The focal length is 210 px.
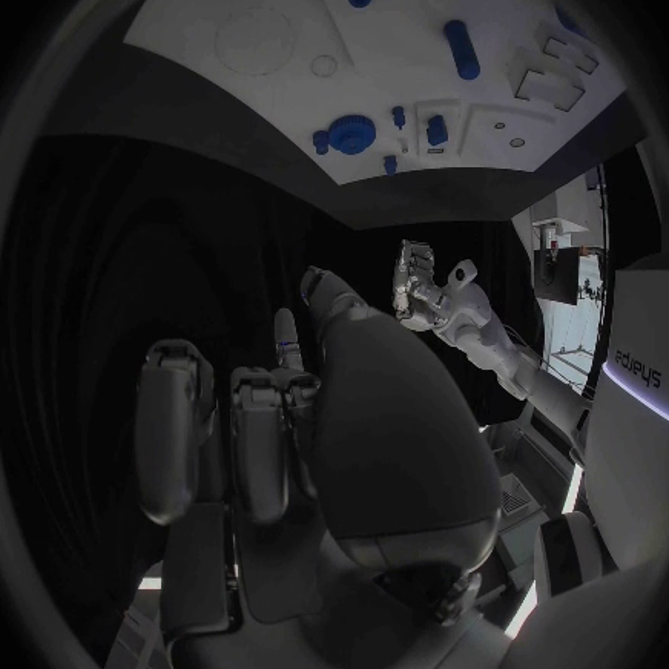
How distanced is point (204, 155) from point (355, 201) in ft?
1.26

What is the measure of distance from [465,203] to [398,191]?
211mm

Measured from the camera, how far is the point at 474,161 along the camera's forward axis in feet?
0.83

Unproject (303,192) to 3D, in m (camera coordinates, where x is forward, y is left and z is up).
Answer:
(0.425, 0.072, 0.259)

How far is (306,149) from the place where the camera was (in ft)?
0.83

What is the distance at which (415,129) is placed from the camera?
0.21 metres

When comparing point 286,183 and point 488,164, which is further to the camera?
point 286,183

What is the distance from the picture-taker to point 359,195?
0.47 meters

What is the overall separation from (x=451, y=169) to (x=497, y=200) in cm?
22.8

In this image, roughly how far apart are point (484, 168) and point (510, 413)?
1.62 m

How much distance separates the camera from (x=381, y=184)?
0.40 meters

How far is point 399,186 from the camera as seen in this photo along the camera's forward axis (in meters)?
0.40

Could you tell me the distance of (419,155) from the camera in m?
0.26

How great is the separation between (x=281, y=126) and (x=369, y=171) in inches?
7.55

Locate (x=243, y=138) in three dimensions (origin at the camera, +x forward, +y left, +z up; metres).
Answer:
(0.208, 0.119, 0.205)

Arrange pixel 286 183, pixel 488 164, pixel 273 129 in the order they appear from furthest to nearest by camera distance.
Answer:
pixel 286 183, pixel 488 164, pixel 273 129

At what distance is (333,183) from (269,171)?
0.14m

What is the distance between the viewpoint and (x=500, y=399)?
118.0 centimetres

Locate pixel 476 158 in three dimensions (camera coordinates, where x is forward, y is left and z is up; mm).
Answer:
(242, -229, 234)

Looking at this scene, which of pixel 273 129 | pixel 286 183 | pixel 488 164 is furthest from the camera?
pixel 286 183

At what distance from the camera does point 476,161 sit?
251 mm
